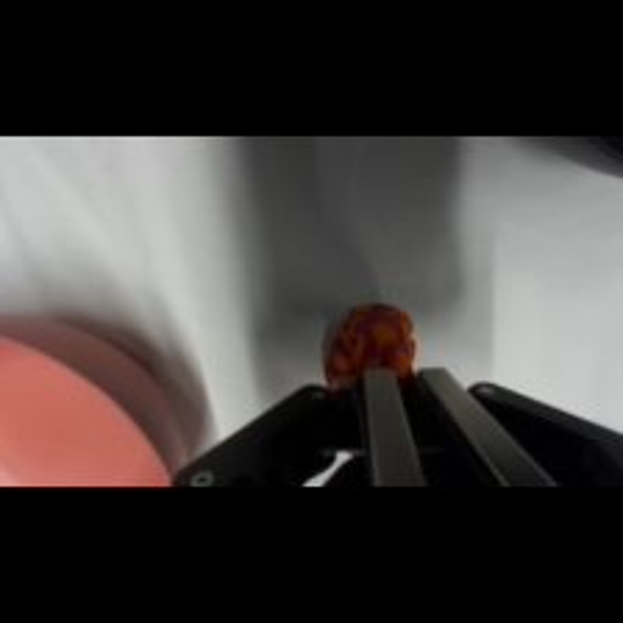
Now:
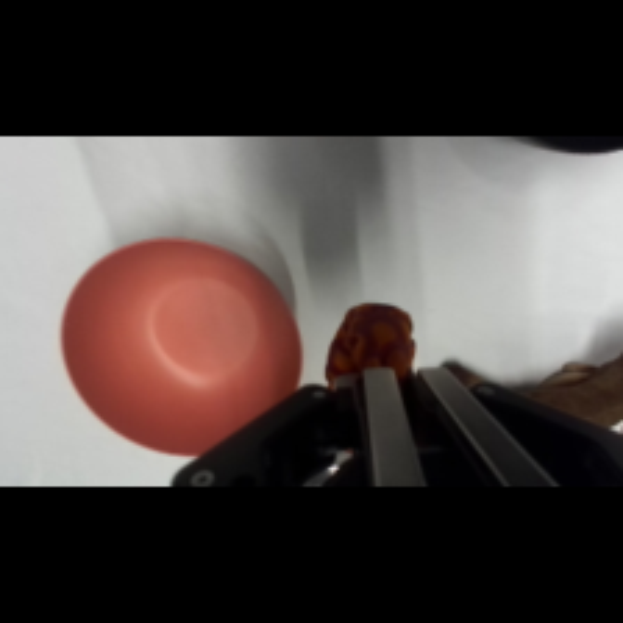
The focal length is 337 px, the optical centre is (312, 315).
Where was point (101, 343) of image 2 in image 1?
out of view
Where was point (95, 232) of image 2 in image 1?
out of view
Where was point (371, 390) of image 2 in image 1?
on the gripper
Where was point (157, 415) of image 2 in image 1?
out of view
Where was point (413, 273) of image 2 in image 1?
hidden
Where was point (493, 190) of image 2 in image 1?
[526, 238]
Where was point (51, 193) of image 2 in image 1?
out of view
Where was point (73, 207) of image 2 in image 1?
out of view
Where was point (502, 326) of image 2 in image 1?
hidden
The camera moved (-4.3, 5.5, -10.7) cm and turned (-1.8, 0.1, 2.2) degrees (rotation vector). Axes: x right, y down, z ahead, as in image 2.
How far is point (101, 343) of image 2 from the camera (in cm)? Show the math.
In image 1: out of view, so can't triangulate
Depth by eye ≈ 26.7 cm
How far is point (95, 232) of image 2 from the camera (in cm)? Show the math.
In image 1: out of view, so can't triangulate
Depth by eye ≈ 27.5 cm
